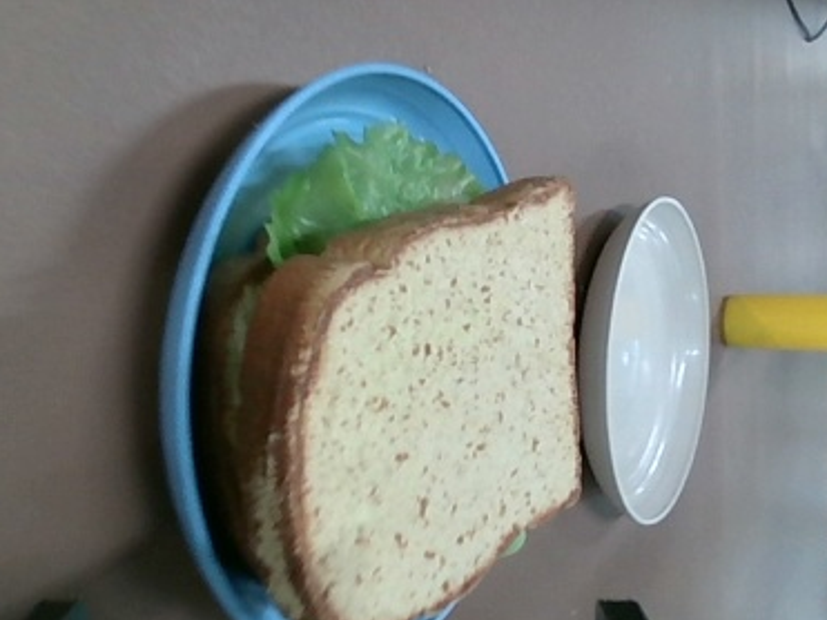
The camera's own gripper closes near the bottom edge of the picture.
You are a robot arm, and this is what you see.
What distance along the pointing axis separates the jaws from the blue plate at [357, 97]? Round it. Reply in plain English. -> The along-axis distance from the fingertips to the blue plate at [357, 97] works out to 0.14 metres.
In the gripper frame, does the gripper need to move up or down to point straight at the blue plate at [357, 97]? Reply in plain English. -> To aim directly at the blue plate at [357, 97], the end effector must shift, in its own frame, up.
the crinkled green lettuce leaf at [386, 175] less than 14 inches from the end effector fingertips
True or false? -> true
